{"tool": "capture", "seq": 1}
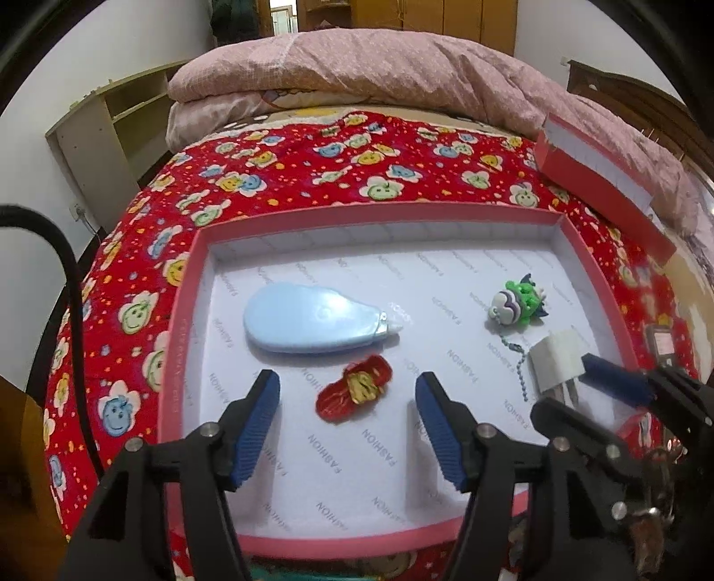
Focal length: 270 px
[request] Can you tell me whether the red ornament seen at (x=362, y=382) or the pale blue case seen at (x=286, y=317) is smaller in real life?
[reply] red ornament
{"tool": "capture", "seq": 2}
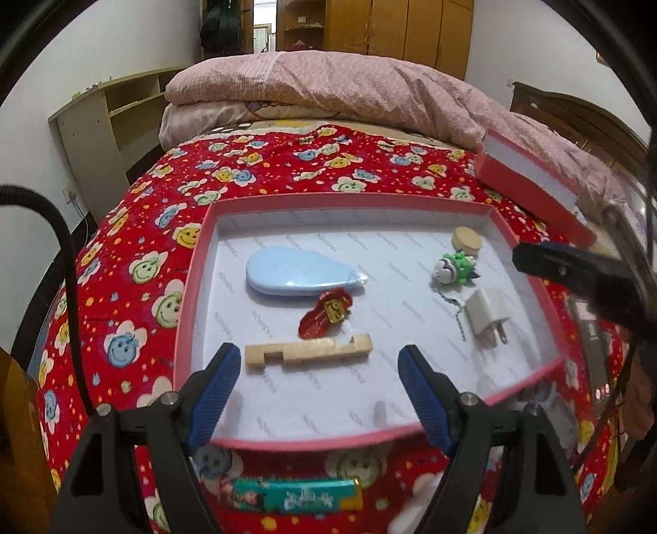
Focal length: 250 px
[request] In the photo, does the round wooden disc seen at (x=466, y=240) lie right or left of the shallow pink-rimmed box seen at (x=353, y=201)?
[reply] right
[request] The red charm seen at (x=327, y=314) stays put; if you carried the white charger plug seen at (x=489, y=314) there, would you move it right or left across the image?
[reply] left
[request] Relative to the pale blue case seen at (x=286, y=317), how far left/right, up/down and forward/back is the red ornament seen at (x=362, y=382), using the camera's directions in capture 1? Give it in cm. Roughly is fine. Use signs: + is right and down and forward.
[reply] [4, 3, -2]
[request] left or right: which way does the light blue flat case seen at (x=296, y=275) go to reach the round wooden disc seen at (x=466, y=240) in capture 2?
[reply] right
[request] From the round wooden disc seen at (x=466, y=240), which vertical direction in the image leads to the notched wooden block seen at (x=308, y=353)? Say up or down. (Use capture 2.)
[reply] down
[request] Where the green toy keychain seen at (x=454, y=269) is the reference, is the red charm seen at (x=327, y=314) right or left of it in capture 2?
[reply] left
